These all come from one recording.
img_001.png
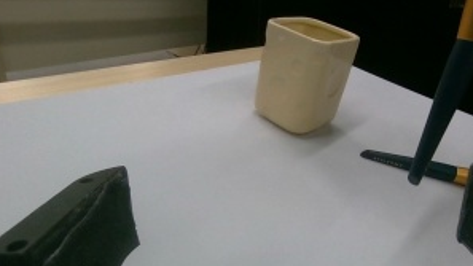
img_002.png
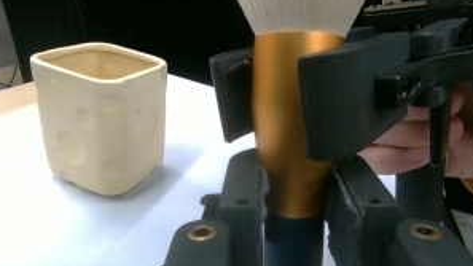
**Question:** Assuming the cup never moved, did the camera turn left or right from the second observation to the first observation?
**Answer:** left

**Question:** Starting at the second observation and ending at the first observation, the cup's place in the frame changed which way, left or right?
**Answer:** right

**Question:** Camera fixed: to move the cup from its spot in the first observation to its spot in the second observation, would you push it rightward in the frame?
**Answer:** no

